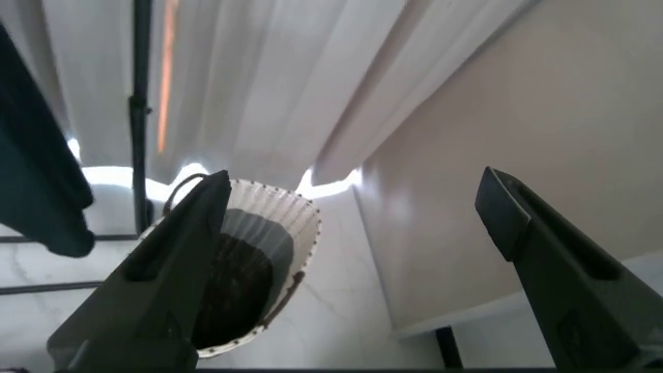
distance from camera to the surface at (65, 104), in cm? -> 83.5 centimeters
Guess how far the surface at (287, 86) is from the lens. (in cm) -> 88.3 centimeters
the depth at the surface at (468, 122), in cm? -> 110.3 centimeters
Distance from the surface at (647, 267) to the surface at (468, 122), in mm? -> 600 millimeters
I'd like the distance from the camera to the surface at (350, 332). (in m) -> 1.247 meters
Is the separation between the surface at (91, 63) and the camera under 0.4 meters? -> no
